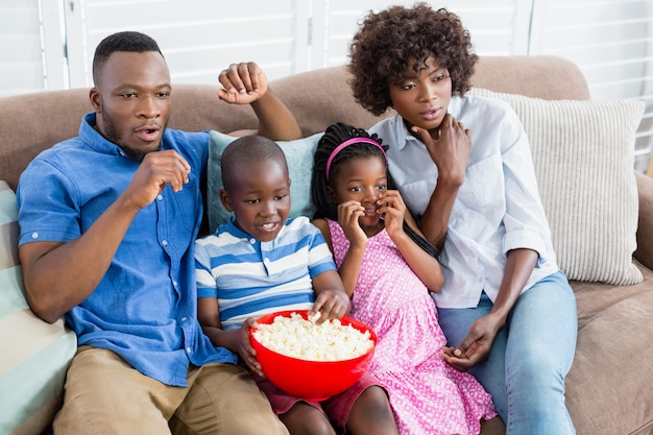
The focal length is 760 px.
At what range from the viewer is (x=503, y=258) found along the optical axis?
196 centimetres

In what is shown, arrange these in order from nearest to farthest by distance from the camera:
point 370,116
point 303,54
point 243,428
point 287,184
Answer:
point 243,428, point 287,184, point 370,116, point 303,54

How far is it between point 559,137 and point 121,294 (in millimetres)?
1311

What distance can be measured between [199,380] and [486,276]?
0.77 metres

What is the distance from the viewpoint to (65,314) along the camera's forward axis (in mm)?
1633

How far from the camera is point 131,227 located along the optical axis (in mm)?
1688

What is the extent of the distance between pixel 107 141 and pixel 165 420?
2.07 feet

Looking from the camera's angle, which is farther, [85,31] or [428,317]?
[85,31]

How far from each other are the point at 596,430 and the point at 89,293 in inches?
45.1

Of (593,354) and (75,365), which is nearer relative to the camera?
(75,365)

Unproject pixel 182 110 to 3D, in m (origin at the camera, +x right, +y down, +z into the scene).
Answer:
(-0.40, -0.30, 2.11)

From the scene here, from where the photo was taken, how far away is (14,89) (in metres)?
2.56

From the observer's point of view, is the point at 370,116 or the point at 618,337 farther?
the point at 370,116

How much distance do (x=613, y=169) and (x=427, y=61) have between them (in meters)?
0.71

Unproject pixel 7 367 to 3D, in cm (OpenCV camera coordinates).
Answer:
(-61, 29, 146)

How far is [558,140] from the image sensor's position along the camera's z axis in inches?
87.0

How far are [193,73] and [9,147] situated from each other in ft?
3.18

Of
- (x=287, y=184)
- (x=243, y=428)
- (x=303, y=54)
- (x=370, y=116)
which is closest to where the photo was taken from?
(x=243, y=428)

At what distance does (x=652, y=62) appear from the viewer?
11.9ft

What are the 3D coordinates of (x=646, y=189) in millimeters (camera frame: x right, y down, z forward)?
(1006, -89, 2406)

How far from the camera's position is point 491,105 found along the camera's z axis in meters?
2.01

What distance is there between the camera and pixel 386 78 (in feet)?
6.56

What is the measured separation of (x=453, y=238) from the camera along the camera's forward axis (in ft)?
6.47
